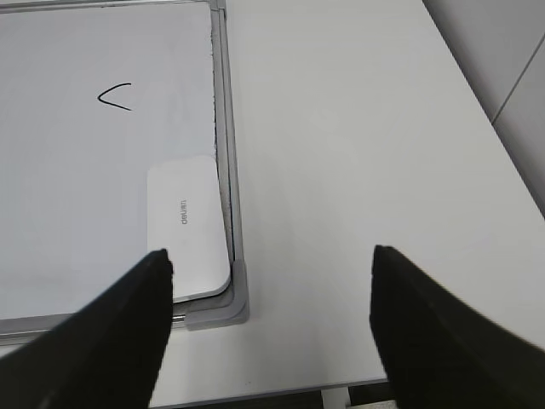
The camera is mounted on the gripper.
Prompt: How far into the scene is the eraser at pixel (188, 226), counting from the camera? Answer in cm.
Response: 34.7 cm

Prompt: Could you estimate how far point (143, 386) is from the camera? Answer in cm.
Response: 9.7 cm

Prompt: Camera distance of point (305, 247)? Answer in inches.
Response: 14.2 in

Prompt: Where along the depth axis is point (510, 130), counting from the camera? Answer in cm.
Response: 43.1 cm

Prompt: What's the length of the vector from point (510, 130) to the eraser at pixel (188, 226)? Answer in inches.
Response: 13.2 in

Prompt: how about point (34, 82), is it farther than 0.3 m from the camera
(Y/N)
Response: Y

